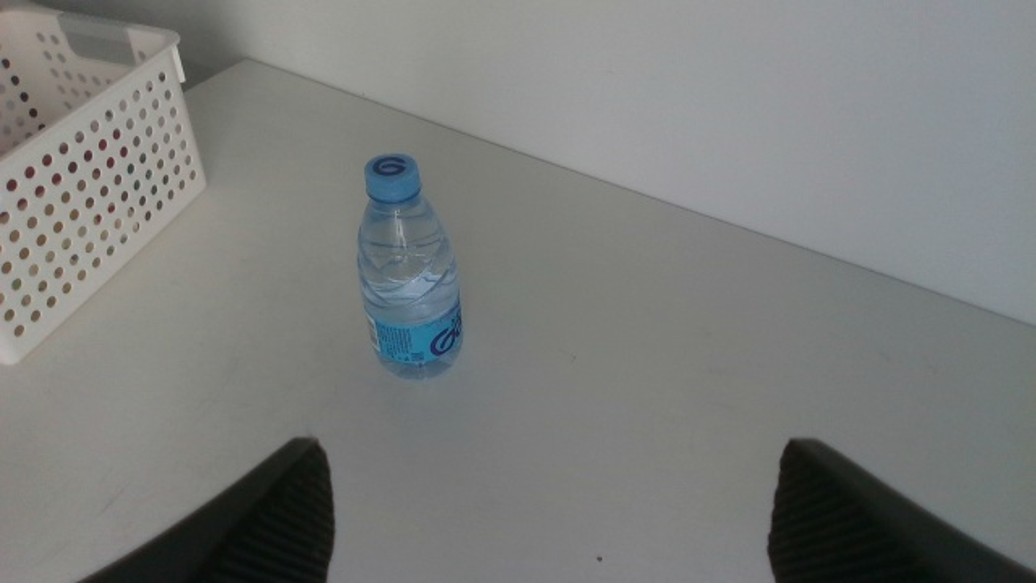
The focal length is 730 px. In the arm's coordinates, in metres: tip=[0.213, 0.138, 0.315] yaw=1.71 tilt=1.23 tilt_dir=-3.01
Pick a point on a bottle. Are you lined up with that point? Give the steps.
Bottle: pixel (405, 258)
Spot straight below the gripper: below the picture
Gap right in the picture ≈ -0.076 m
Gap up in the picture ≈ 0.287 m
Picture right, in the arm's axes = (cos(yaw), sin(yaw)) = (cos(1.71), sin(1.71)) = (-0.139, 0.990)
Picture up, in the arm's axes = (-sin(yaw), cos(yaw)) = (-0.990, -0.139)
Move = gap right · picture right + gap up · picture up = -0.076 · (-0.139, 0.990) + 0.287 · (-0.990, -0.139) = (-0.274, -0.115) m
Goal = tip + move = (0.213, 0.138) + (-0.274, -0.115) = (-0.061, 0.023) m
Length of the move = √((-0.274)² + (-0.115)²) = 0.297 m
Lined up (within 0.02 m)? 0.297 ≥ 0.02, so no
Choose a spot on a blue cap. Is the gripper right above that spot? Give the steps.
Blue cap: pixel (390, 170)
Spot straight below the gripper: below the picture
Gap right in the picture ≈ -0.081 m
Gap up in the picture ≈ 0.305 m
Picture right, in the arm's axes = (cos(yaw), sin(yaw)) = (cos(1.71), sin(1.71)) = (-0.139, 0.990)
Picture up, in the arm's axes = (-sin(yaw), cos(yaw)) = (-0.990, -0.139)
Move = gap right · picture right + gap up · picture up = -0.081 · (-0.139, 0.990) + 0.305 · (-0.990, -0.139) = (-0.291, -0.123) m
Goal = tip + move = (0.213, 0.138) + (-0.291, -0.123) = (-0.078, 0.015) m
Length of the move = √((-0.291)² + (-0.123)²) = 0.316 m
Lined up (within 0.02 m)? 0.316 ≥ 0.02, so no
